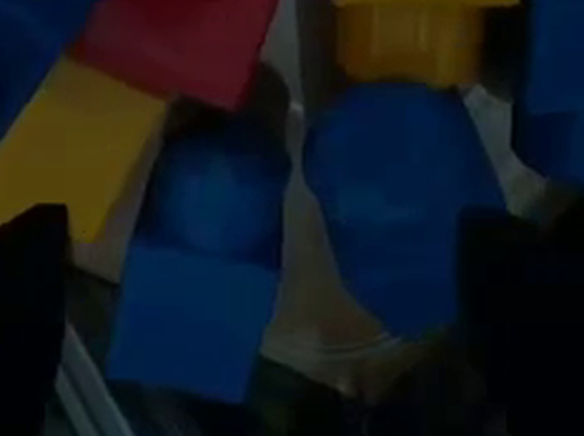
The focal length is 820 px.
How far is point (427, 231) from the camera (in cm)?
13.7
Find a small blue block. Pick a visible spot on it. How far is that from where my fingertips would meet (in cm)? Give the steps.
Where the fingertips would meet: pixel (271, 236), depth ≈ 10.9 cm
Small blue block: pixel (199, 289), depth ≈ 17.0 cm
Ahead = object depth − fingertip depth = 17.0 − 10.9 = 6.1 cm
Right of the fingertips ≈ -0.9 cm
Down from the fingertips ≈ 2.1 cm
Total distance = √(ahead² + right² + down²) = √(6.1² + (-0.9)² + 2.1²) = 6.5 cm
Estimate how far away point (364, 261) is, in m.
0.142
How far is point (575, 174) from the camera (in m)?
0.151
